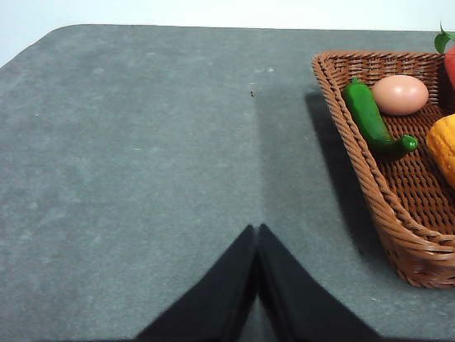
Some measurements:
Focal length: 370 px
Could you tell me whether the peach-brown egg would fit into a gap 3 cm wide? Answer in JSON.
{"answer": false}

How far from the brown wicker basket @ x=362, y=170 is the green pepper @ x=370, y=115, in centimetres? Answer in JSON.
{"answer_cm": 12.7}

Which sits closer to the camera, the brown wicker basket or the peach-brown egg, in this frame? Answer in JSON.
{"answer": "brown wicker basket"}

